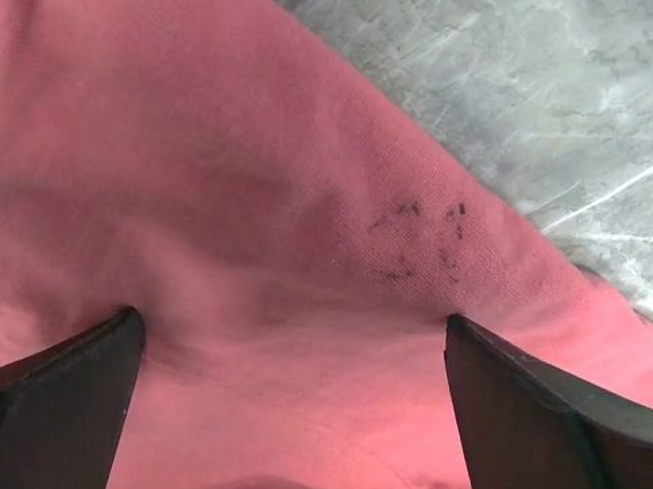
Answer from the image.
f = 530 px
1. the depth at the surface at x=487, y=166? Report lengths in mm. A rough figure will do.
Approximately 142 millimeters.
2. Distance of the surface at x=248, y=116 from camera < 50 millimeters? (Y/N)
N.
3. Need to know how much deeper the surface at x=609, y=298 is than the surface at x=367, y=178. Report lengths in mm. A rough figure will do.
Approximately 48 millimeters.
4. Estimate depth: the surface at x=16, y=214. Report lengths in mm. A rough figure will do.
Approximately 120 millimeters.
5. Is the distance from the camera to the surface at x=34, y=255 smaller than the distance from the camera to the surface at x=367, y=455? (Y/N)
Y.
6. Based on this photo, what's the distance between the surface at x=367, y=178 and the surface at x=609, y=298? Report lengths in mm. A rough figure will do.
Approximately 101 millimeters.
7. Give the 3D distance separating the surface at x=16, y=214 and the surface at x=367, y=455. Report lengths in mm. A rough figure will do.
Approximately 151 millimeters.
